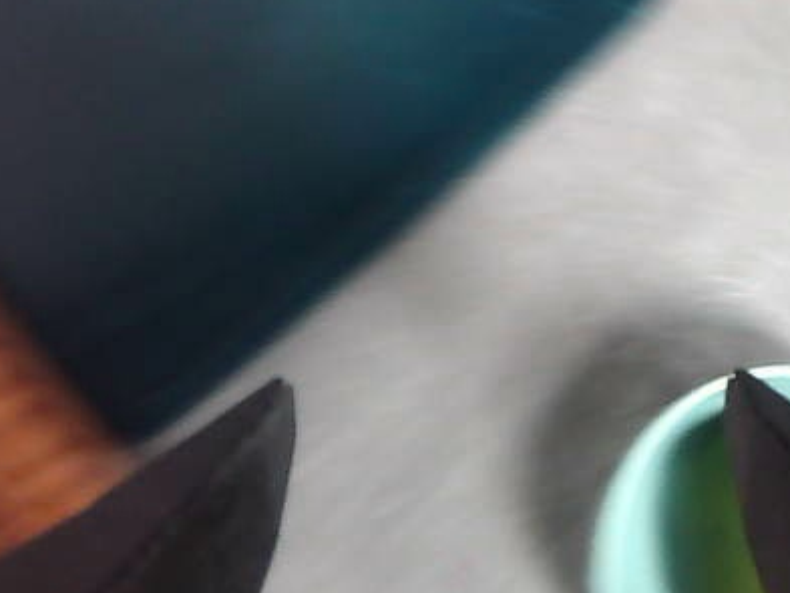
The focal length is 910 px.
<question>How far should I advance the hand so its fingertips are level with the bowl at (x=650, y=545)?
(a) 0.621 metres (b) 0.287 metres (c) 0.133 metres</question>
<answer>c</answer>
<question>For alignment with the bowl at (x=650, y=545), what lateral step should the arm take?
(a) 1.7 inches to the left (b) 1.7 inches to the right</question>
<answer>b</answer>
